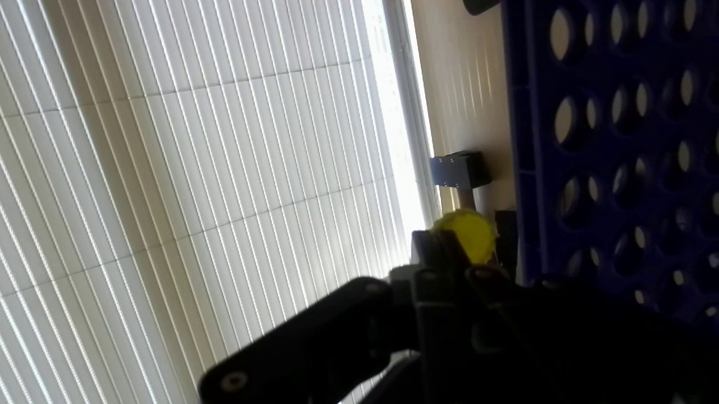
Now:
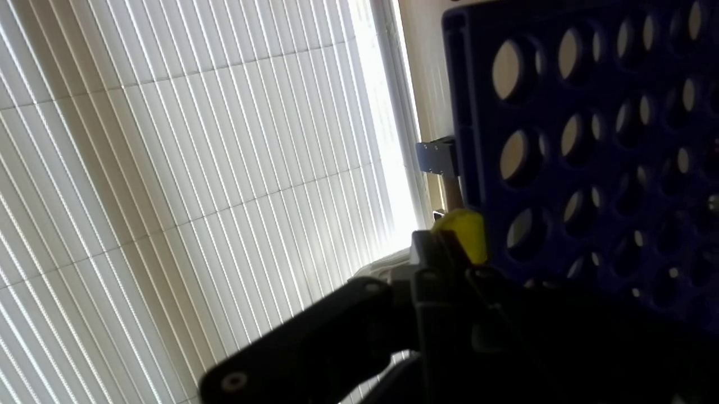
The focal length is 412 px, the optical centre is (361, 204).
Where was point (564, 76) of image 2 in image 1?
[614, 43]
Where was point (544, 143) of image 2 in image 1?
[595, 110]
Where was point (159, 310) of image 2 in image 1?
[167, 321]
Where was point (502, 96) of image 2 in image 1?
[559, 57]
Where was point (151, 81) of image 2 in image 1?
[173, 91]
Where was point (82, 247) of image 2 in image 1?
[94, 254]
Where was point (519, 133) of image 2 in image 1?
[568, 101]
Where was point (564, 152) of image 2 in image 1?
[614, 120]
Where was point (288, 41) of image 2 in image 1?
[306, 57]
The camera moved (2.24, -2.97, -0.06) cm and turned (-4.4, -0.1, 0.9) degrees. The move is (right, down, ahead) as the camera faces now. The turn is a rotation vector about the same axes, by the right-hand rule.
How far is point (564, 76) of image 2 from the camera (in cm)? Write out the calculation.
Same point in image 1: (614, 43)
Lens distortion: small
Without the rotation = (614, 43) rotated by (4.4, 0.1, -0.9) degrees = (621, 1)
Parallax in y = 1 - 76 = -75 px
Pixels from centre = 1 - 204 = -203 px
Depth = (focal length · move down - pixels from centre · move ahead) / parallax = (412 · (-2.97) - (-203) · (-0.06)) / (-75) = (-1223.64 - 12.18) / (-75) = -1235.82 / (-75) = 16.5 cm
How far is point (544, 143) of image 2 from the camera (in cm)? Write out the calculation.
Same point in image 1: (595, 110)
Lens distortion: small
Without the rotation = (595, 110) rotated by (4.4, 0.1, -0.9) degrees = (599, 72)
Parallax in y = 72 - 143 = -71 px
Pixels from centre = 72 - 204 = -132 px
Depth = (focal length · move down - pixels from centre · move ahead) / parallax = (412 · (-2.97) - (-132) · (-0.06)) / (-71) = (-1223.64 - 7.92) / (-71) = -1231.56 / (-71) = 17.3 cm
